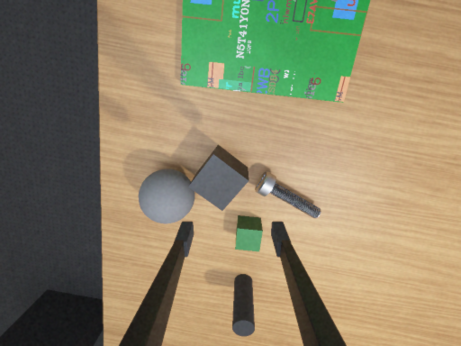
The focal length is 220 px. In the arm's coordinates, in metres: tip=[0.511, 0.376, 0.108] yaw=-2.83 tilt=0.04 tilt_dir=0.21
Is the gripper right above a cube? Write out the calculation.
Cube: at (220, 178)
Spot straight below the gripper: (235, 184)
Offset right in the image ≈ -0.018 m
Offset up in the image ≈ 0.007 m
Image right, in the arm's axes = (cos(yaw), sin(yaw)) = (cos(-2.83), sin(-2.83)) = (-0.952, -0.307)
Image up, in the arm's axes = (-sin(yaw), cos(yaw)) = (0.307, -0.952)
Move = offset right × image right + offset up × image up = -0.018 × (-0.952, -0.307) + 0.007 × (0.307, -0.952) = (0.019, -0.001) m
Goal = tip + move = (0.511, 0.376) + (0.019, -0.001) = (0.530, 0.375) m
Distance to move = √(0.019² + (-0.001)²) = 0.019 m
Lined up (within 0.02 m)? 0.019 < 0.02, so yes
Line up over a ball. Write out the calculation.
Ball: at (166, 196)
Spot straight below the gripper: (235, 184)
Offset right in the image ≈ -0.075 m
Offset up in the image ≈ -0.009 m
Image right, in the arm's axes = (cos(yaw), sin(yaw)) = (cos(-2.83), sin(-2.83)) = (-0.952, -0.307)
Image up, in the arm's axes = (-sin(yaw), cos(yaw)) = (0.307, -0.952)
Move = offset right × image right + offset up × image up = -0.075 × (-0.952, -0.307) + (-0.009) × (0.307, -0.952) = (0.069, 0.032) m
Goal = tip + move = (0.511, 0.376) + (0.069, 0.032) = (0.580, 0.408) m
Distance to move = √(0.069² + 0.032²) = 0.076 m
Lined up already (within 0.02 m)? 0.076 ≥ 0.02, so no
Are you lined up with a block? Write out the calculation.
Block: at (248, 233)
Spot straight below the gripper: (235, 184)
Offset right in the image ≈ 0.017 m
Offset up in the image ≈ -0.075 m
Image right, in the arm's axes = (cos(yaw), sin(yaw)) = (cos(-2.83), sin(-2.83)) = (-0.952, -0.307)
Image up, in the arm's axes = (-sin(yaw), cos(yaw)) = (0.307, -0.952)
Move = offset right × image right + offset up × image up = 0.017 × (-0.952, -0.307) + (-0.075) × (0.307, -0.952) = (-0.039, 0.066) m
Goal = tip + move = (0.511, 0.376) + (-0.039, 0.066) = (0.472, 0.442) m
Distance to move = √((-0.039)² + 0.066²) = 0.077 m
Lined up (within 0.02 m)? 0.077 ≥ 0.02, so no
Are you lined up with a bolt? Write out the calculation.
Bolt: at (284, 195)
Spot straight below the gripper: (235, 184)
Offset right in the image ≈ 0.061 m
Offset up in the image ≈ -0.025 m
Image right, in the arm's axes = (cos(yaw), sin(yaw)) = (cos(-2.83), sin(-2.83)) = (-0.952, -0.307)
Image up, in the arm's axes = (-sin(yaw), cos(yaw)) = (0.307, -0.952)
Move = offset right × image right + offset up × image up = 0.061 × (-0.952, -0.307) + (-0.025) × (0.307, -0.952) = (-0.066, 0.005) m
Goal = tip + move = (0.511, 0.376) + (-0.066, 0.005) = (0.445, 0.381) m
Distance to move = √((-0.066)² + 0.005²) = 0.066 m
Lined up (within 0.02 m)? 0.066 ≥ 0.02, so no
